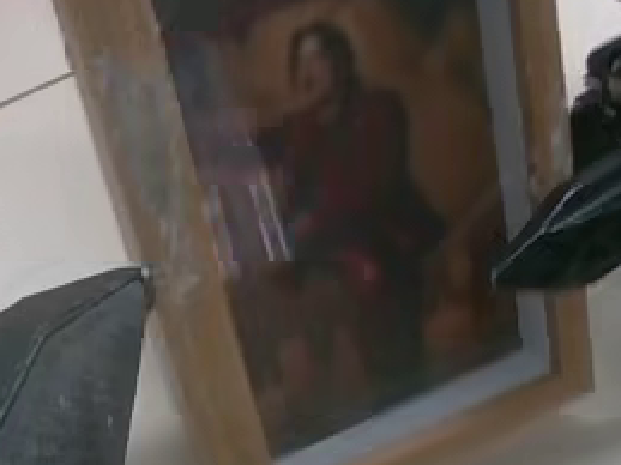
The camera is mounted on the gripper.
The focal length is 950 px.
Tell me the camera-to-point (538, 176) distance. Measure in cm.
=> 24.6 centimeters, roughly.
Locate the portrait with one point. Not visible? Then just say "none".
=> (327, 154)
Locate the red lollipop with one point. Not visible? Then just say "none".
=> none
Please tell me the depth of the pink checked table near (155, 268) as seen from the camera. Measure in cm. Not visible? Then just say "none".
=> none
